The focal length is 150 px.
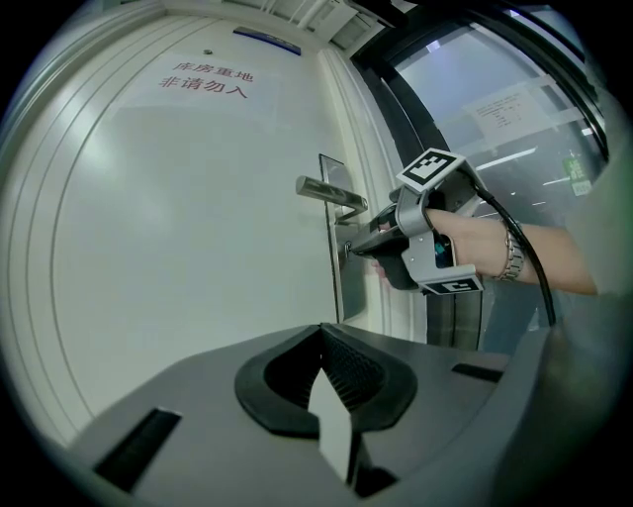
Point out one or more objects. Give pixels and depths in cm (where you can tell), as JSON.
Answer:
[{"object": "white door", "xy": [178, 248], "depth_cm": 13.6}, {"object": "cable", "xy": [535, 261]}]

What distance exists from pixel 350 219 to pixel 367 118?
0.361 meters

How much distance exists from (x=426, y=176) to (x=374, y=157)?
25.7 centimetres

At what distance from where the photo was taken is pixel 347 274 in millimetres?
262

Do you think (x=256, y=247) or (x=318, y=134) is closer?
(x=256, y=247)

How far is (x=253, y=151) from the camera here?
0.201 m

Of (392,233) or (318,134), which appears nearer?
(392,233)

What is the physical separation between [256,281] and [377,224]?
17.3 cm

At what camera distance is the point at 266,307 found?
0.606 ft

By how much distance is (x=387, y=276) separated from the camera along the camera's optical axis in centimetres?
19.3

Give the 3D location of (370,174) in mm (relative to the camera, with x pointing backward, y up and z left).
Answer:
(-310, 176, -123)

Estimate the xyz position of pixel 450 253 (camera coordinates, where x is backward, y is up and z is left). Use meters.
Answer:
(-0.115, -0.001, -0.128)

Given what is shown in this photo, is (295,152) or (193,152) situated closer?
(193,152)

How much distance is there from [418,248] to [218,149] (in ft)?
0.933

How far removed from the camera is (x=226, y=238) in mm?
169

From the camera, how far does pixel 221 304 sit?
0.155 metres

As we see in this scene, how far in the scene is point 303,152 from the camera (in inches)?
10.03

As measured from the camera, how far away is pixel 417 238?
0.126 m
